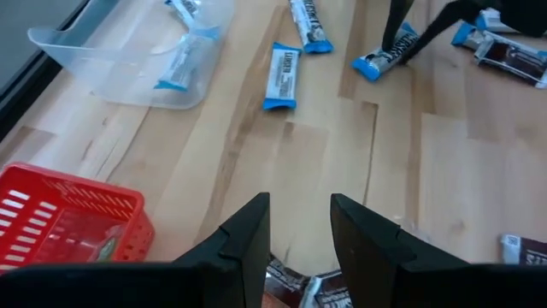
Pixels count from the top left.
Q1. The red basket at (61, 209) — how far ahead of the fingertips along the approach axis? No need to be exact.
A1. ~11 centimeters

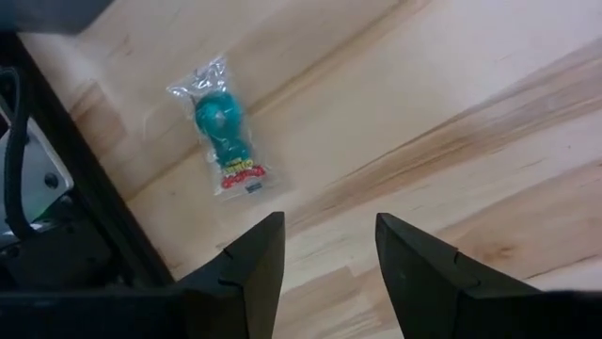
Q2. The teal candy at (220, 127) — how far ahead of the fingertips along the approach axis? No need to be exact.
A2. ~6 centimeters

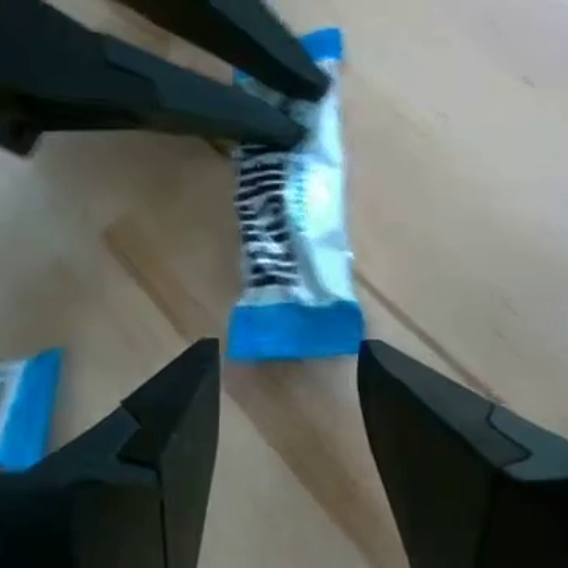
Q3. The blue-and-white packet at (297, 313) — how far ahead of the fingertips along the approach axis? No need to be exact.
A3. ~2 centimeters

